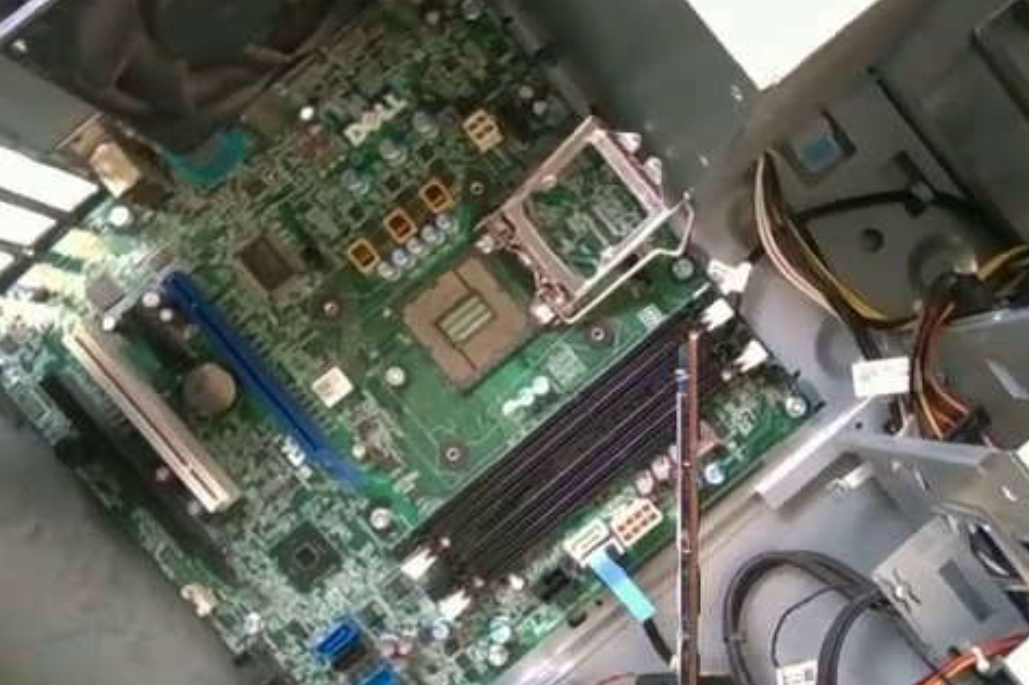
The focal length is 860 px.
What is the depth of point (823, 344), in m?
0.360
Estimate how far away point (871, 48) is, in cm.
28.8
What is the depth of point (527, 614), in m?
0.349
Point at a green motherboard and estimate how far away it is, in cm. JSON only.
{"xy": [412, 459], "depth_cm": 34.5}
